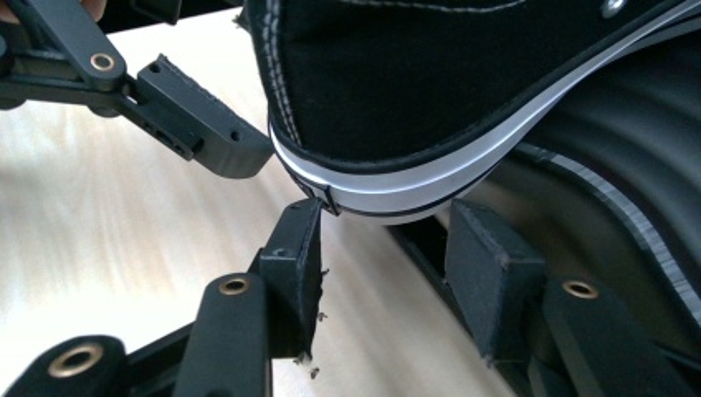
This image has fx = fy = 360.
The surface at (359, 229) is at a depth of 237 mm.
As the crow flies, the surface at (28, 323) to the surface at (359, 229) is 190 mm.
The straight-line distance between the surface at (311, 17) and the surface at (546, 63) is 77 mm.
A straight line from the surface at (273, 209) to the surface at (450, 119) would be 164 mm long.
